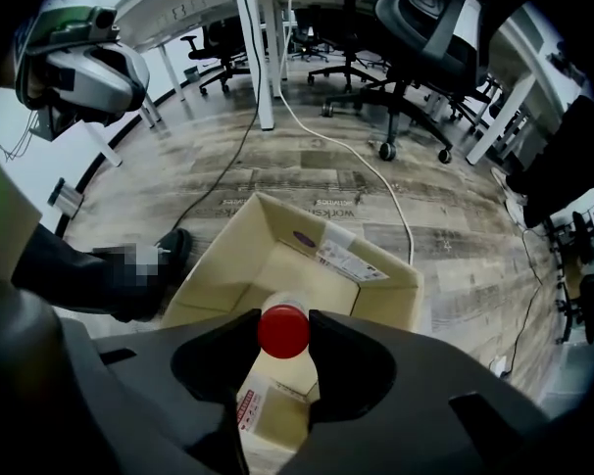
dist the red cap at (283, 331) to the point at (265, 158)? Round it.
~54 cm
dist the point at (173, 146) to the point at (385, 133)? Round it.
~107 cm
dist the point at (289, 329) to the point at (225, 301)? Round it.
~23 cm
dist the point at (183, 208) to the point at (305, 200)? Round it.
~39 cm
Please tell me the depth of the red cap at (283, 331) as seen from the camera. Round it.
~8 cm
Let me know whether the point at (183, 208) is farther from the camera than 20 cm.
yes
